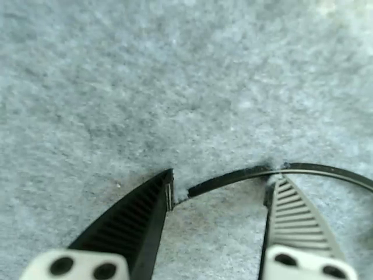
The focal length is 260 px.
Estimate depth: pixel (x=166, y=189). Report lengths in centimetres. Answer in JSON.

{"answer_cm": 11.5}

Report the depth value at pixel (x=319, y=153). Report lengths in centimetres. Answer in JSON.

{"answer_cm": 11.0}

Depth-wise, pixel (x=190, y=165) or pixel (x=315, y=235): which comes first? Answer in JSON.

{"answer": "pixel (x=315, y=235)"}

What distance separates pixel (x=315, y=235) from pixel (x=54, y=60)? Report lengths in centimetres. Answer in JSON.

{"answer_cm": 10.1}

Find the depth of pixel (x=33, y=9). Report lengths in centimetres. Answer in JSON.

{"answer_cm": 7.6}

From this vantage point, how far off is pixel (x=54, y=60)? Report lengths in centimetres. Answer in JSON.

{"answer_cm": 8.5}

How far is pixel (x=65, y=154) from where the picture was taken? Report lengths in centimetres. Answer in JSON.

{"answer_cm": 11.2}

Give an estimate of the distance between pixel (x=65, y=154) and pixel (x=33, y=9). Report lengths in centimetres. Answer in JSON.

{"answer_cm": 5.7}

